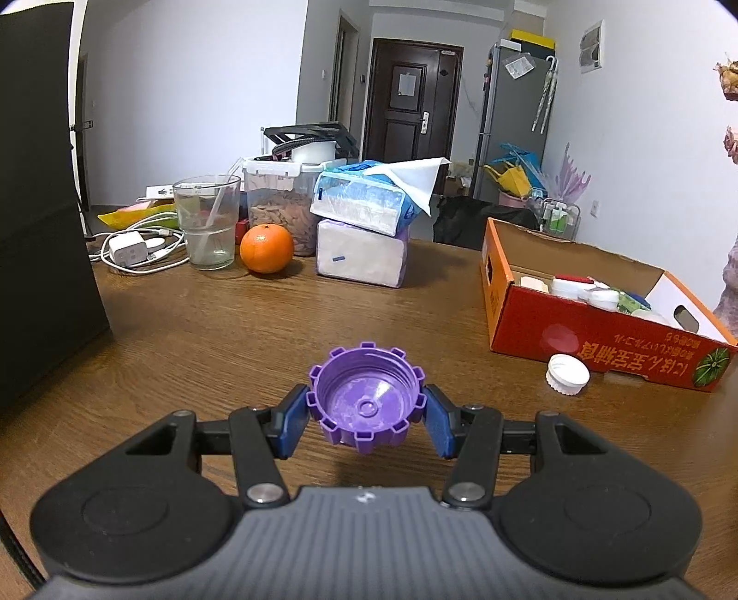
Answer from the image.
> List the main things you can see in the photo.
A purple toothed cap held by a black gripper, a white cap, a red cardboard box, an orange fruit, a glass, tissue packs, a clear container, a white cable and a dark door.
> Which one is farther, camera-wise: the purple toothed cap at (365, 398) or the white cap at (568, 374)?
white cap
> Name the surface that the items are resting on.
A brown wooden table.
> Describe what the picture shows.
A black two-fingered gripper holds a purple toothed cap above a wooden table with a red cardboard box, a white cap, an orange fruit, a glass and tissue packs on it, in a room with white walls and a dark door.
